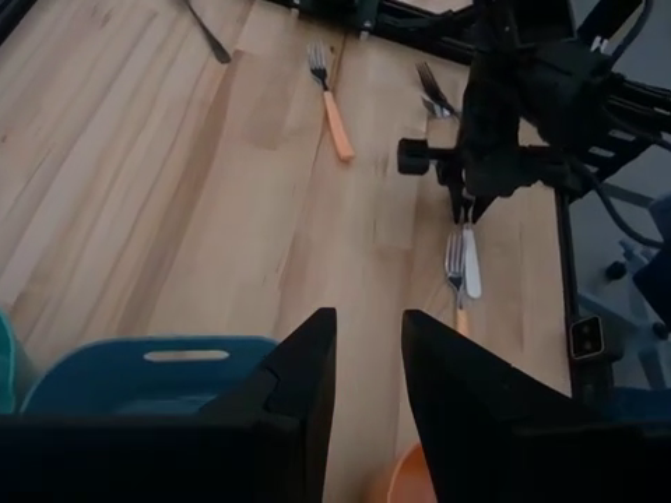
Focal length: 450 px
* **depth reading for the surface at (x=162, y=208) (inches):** 19.0
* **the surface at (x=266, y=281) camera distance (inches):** 18.6
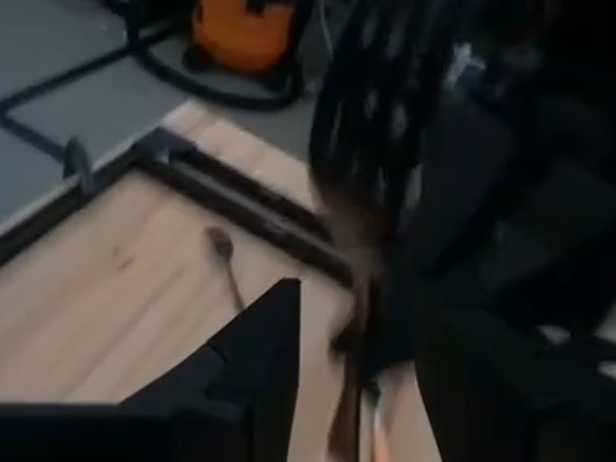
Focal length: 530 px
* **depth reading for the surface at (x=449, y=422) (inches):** 3.3
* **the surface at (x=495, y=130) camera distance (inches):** 5.7
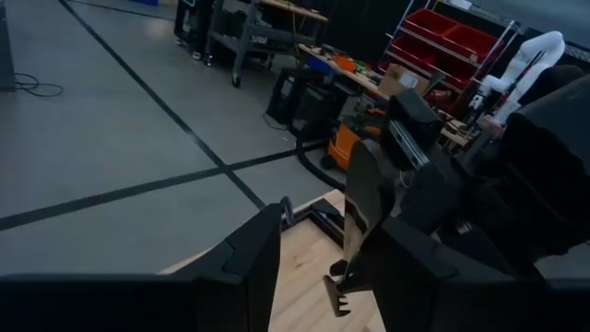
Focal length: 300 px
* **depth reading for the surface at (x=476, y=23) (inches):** 154.1
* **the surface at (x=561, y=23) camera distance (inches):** 140.0
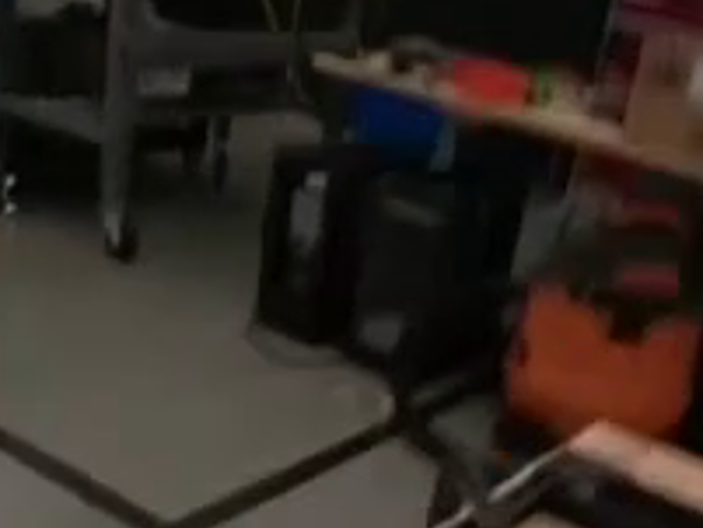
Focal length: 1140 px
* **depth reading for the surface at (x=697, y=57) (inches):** 110.9
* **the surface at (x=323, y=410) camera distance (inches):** 115.5
